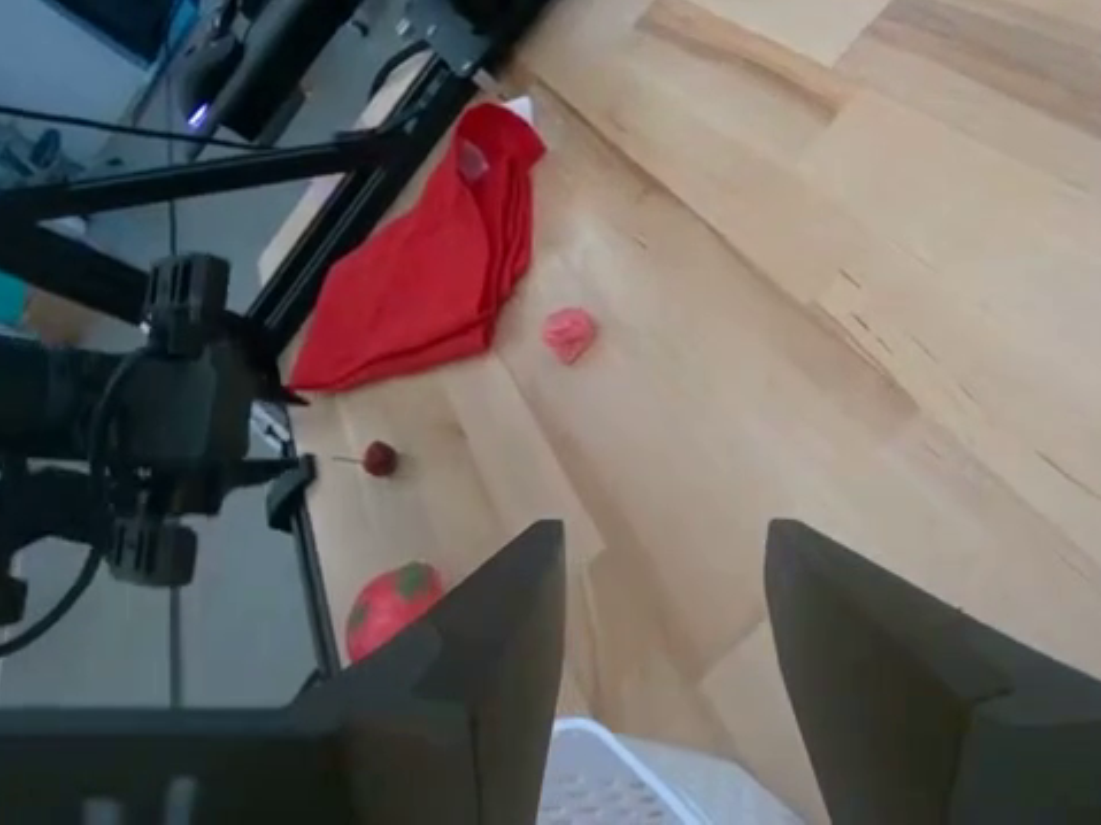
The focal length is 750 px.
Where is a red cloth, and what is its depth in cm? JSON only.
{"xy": [414, 293], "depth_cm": 52.3}
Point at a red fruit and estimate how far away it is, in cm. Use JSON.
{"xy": [398, 596], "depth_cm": 37.1}
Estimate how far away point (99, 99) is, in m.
4.181
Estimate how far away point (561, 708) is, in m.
0.332
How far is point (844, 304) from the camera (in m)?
0.311
